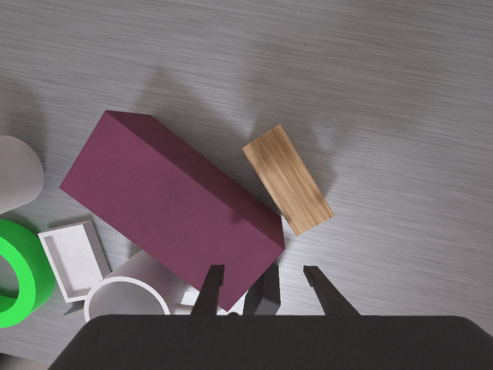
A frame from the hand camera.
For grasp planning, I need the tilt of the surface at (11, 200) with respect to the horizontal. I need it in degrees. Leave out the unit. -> 85
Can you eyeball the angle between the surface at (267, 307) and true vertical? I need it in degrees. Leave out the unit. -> 90
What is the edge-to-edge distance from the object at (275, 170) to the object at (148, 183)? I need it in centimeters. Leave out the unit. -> 0.8
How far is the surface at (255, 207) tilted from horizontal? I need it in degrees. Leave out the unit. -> 90
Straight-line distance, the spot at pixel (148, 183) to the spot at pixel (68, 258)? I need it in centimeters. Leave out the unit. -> 16.5
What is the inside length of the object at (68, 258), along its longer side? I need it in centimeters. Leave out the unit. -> 6.8
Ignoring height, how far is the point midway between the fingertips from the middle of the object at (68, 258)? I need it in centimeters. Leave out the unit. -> 19.6
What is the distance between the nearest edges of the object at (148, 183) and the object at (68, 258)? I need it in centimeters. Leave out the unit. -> 5.6
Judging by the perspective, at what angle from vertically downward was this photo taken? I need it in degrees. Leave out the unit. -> 13
